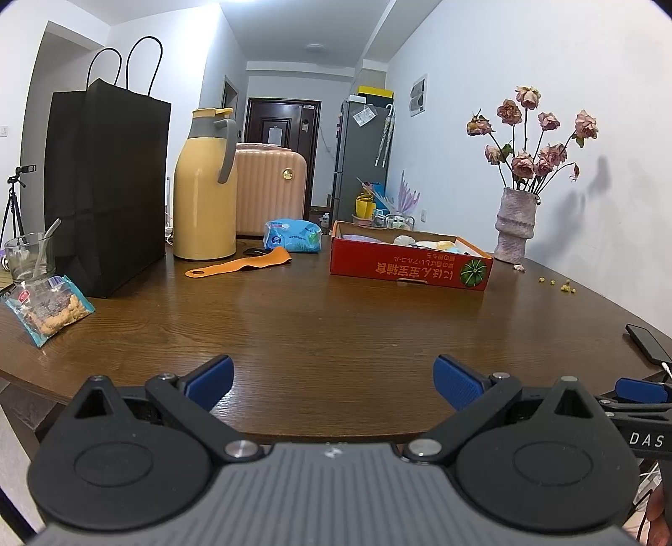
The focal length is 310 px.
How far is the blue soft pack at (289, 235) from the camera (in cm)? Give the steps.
True size: about 13.1 cm
Opposite edges: (264, 233), (320, 238)
Size in pixels = sqrt((320 - 264)^2 + (238 - 233)^2) = 56 px
Depth = focal length * true size / size in pixels = 310 * 13.1 / 56 = 72.5 cm
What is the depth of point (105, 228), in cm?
36.6
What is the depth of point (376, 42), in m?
2.767
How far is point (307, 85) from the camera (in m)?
4.316
